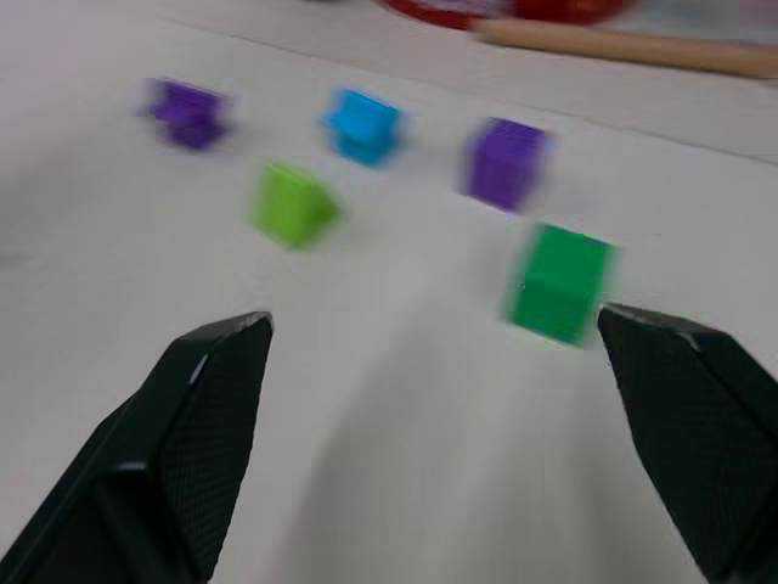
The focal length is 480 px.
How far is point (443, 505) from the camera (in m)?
0.137
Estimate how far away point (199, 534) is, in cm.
6.6
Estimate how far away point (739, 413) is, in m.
0.061
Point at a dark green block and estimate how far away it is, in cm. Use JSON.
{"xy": [559, 281], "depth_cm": 16.4}
